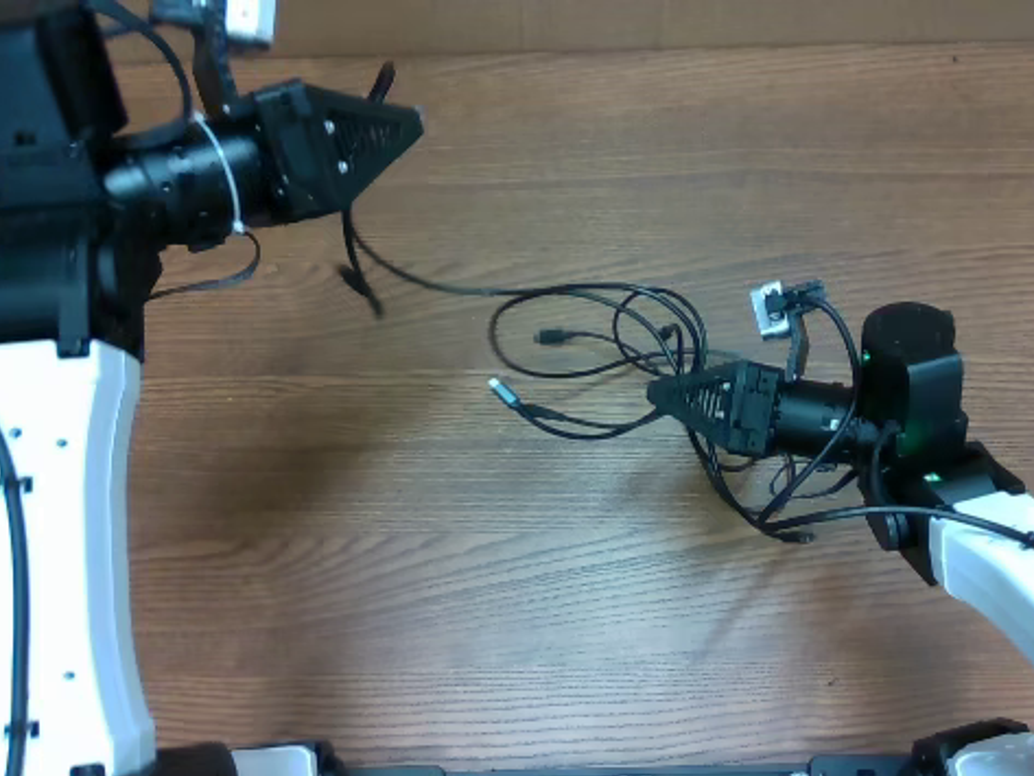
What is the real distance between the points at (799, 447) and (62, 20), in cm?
51.8
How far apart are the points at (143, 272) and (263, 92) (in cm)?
10.9
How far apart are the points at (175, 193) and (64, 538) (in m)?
0.18
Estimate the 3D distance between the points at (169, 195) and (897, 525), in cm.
46.8
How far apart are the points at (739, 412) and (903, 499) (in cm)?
13.8
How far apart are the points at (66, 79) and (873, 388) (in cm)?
49.5
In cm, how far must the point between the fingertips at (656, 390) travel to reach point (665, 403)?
1.4
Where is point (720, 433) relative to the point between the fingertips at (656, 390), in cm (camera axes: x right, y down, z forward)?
4.3, 3.2, -3.8
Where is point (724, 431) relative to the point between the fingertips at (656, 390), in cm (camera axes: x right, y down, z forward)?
4.6, 3.1, -4.1
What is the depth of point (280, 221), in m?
0.53
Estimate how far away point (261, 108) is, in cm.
48.8
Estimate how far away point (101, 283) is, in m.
0.42
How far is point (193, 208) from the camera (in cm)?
49.9
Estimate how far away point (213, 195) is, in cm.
50.2
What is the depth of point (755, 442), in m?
0.70
